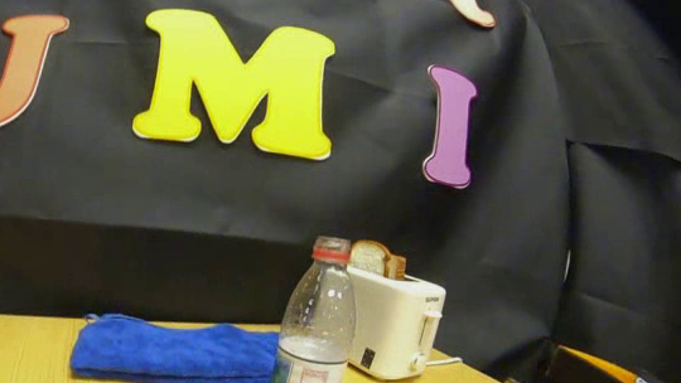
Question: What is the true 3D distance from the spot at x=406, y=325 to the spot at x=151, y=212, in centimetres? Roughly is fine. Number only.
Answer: 43

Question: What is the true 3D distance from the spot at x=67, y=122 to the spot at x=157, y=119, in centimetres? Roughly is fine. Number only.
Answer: 15

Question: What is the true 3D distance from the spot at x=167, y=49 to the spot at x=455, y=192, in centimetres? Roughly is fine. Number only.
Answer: 67

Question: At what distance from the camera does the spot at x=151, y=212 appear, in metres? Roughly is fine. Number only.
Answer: 0.58

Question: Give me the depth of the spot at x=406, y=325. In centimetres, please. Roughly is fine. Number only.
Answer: 53

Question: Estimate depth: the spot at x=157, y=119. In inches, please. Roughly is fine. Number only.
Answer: 24

